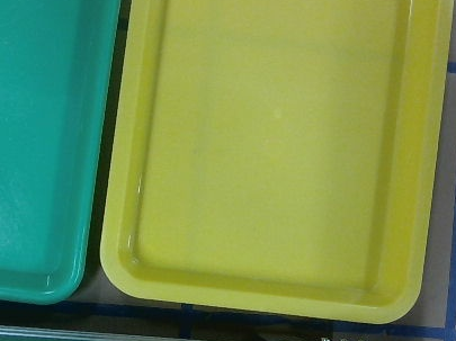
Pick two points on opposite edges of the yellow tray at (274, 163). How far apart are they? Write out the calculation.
True size ≈ 26.1 cm
Edge pixels: (119, 106), (436, 143)
Size in the image = √((436 - 119)² + (143 - 106)²) = 319 px
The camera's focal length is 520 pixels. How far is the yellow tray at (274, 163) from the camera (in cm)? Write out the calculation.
Distance from the camera = focal length × true size / size in the image = 520 × 26.1 / 319 = 42.5 cm
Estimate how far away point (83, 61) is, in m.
0.43
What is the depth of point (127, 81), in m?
0.41
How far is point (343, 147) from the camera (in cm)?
45.3
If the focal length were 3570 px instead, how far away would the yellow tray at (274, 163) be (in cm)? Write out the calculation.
Distance from the camera = focal length × true size / size in the image = 3570 × 26.1 / 319 = 292.1 cm
